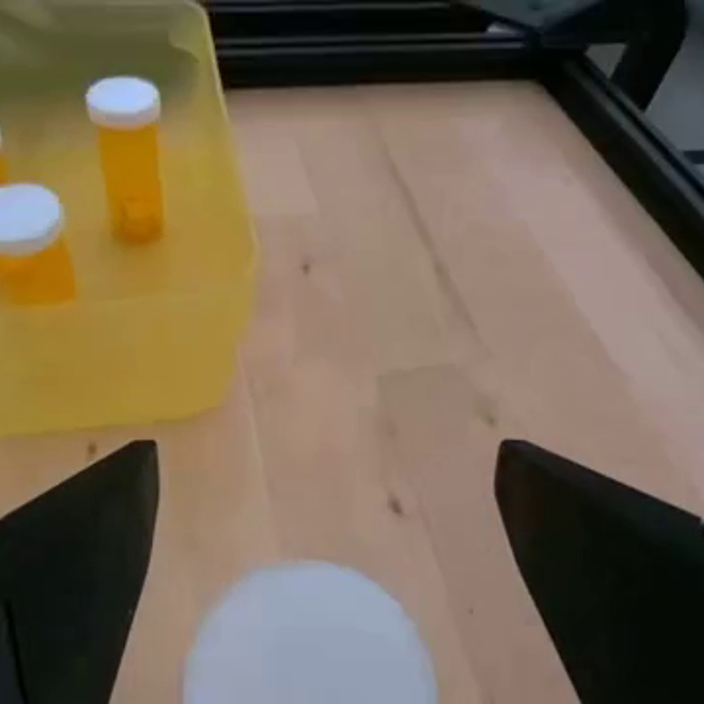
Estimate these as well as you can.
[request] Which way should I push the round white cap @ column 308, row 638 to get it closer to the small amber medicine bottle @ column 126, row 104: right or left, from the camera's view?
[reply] left
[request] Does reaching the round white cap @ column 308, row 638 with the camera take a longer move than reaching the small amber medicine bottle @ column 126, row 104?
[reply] no
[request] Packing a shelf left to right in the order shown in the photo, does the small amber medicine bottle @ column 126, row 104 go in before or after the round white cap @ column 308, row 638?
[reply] before
